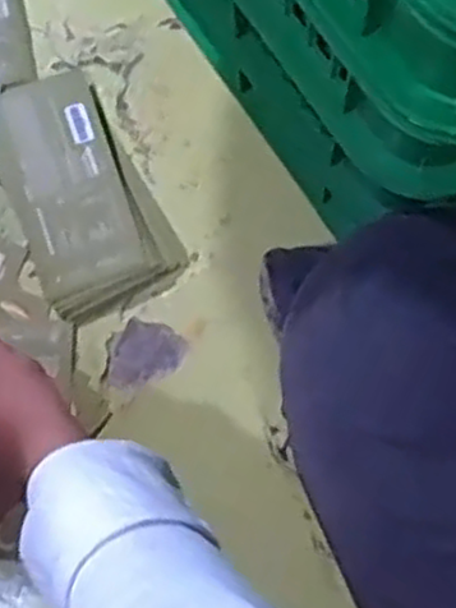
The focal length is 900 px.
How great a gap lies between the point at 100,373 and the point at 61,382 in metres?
0.025

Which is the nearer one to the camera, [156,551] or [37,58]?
[156,551]

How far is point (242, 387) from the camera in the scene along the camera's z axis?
1.912 feet

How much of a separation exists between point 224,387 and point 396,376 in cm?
22.8

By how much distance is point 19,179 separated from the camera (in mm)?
608

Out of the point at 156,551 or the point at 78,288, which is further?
the point at 78,288

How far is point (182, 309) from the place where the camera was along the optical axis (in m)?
0.592

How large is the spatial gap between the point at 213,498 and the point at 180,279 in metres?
0.141

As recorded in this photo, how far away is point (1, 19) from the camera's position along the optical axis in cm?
62.9

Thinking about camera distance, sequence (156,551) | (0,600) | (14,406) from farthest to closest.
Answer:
(0,600)
(14,406)
(156,551)

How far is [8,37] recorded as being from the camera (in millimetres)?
627

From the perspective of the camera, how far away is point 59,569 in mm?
424

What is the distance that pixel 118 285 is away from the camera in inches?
23.40

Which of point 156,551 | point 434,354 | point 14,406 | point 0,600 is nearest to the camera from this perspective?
point 434,354

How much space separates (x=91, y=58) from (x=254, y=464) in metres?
0.300

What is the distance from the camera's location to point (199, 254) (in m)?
0.599

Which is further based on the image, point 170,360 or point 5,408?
point 170,360

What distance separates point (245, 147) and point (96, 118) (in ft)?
0.344

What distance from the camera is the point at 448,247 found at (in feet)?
1.299

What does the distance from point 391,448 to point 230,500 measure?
217mm

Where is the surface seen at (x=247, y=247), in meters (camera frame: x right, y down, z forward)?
(0.013, -0.039, 0.605)

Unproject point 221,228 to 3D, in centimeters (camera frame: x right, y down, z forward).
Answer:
(-0.4, -5.2, 60.6)

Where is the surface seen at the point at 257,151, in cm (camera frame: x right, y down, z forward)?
(2.1, -10.7, 61.8)
